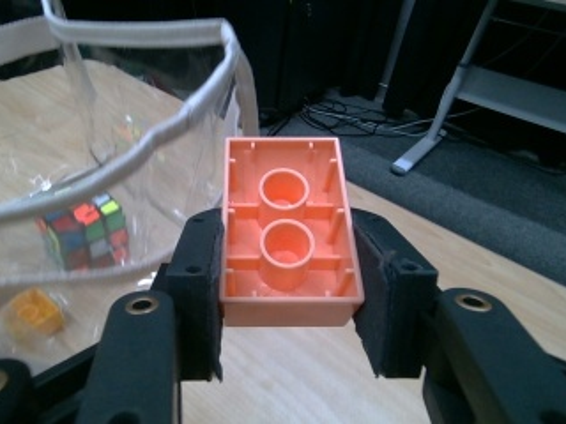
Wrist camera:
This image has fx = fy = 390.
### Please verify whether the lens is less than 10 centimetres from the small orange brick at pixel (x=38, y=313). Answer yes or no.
no

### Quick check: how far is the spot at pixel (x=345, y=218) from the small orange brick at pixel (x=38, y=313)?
0.279 metres

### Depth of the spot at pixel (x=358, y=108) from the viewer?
2.094 metres

